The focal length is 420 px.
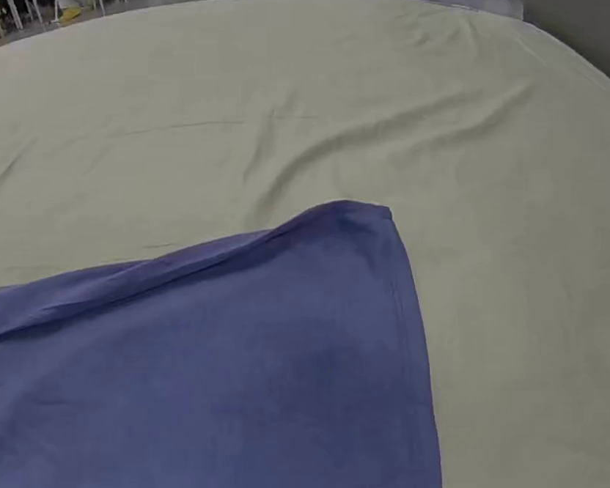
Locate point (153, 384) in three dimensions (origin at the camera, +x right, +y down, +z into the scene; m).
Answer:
(-0.092, 0.083, 0.231)

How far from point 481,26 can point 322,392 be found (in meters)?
1.029

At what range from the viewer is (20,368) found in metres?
0.233

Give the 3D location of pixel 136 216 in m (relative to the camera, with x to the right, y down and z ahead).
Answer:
(-0.145, -0.028, 0.348)

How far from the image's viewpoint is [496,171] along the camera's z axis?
16.27 inches

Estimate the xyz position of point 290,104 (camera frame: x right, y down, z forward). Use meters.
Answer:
(-0.013, -0.172, 0.502)

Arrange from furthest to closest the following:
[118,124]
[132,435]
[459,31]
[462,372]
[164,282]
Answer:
[459,31] > [118,124] > [164,282] > [462,372] > [132,435]

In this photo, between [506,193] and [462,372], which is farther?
[506,193]

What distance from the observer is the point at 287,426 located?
217 millimetres

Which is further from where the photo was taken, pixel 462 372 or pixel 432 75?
pixel 432 75

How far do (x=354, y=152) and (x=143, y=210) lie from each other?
21.1 cm

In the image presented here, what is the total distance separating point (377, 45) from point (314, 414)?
0.673 meters

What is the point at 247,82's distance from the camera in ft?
1.833

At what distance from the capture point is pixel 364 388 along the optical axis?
0.235 m

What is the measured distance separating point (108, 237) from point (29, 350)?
0.119 m

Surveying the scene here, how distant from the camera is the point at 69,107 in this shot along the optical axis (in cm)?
55.0

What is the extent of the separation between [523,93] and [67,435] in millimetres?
717

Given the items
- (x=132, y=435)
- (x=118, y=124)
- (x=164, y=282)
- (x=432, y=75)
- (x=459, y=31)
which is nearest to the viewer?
(x=132, y=435)

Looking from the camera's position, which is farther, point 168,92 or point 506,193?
point 168,92

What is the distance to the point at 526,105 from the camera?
0.556m

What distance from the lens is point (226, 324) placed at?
264 millimetres

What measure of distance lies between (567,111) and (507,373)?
522 millimetres

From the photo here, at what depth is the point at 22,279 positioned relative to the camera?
0.971ft
